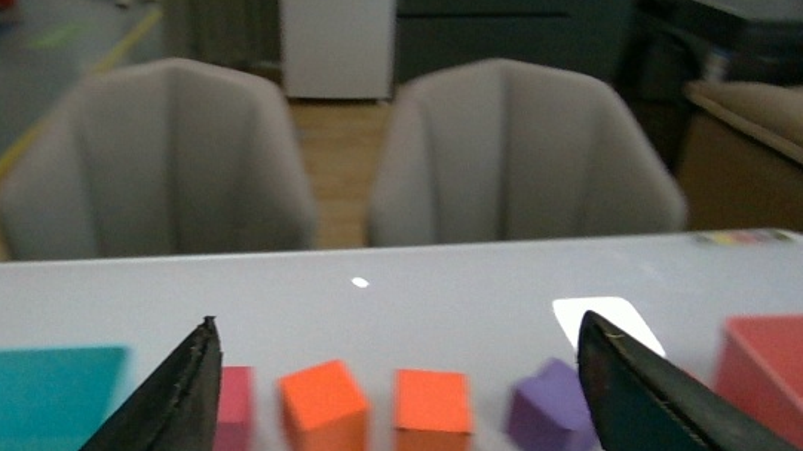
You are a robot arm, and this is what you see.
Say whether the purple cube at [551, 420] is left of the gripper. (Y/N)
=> N
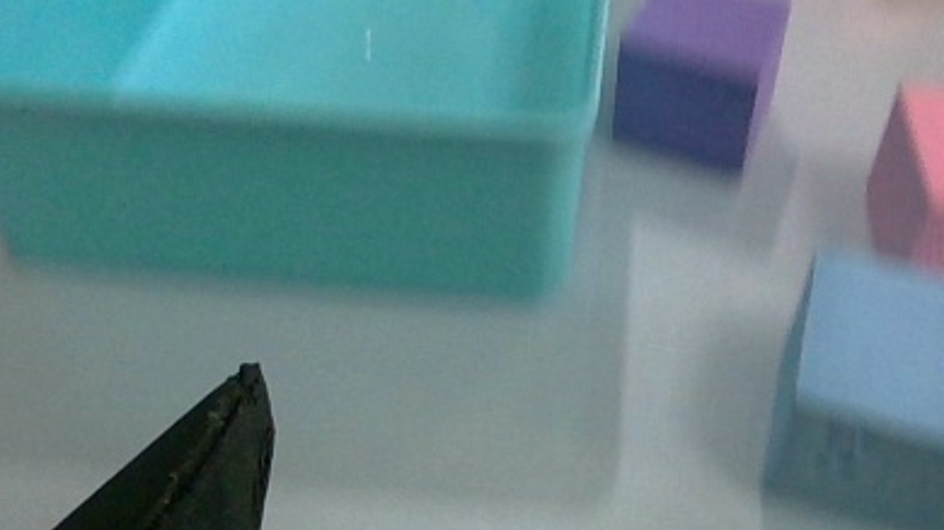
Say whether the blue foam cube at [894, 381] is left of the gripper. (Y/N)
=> N
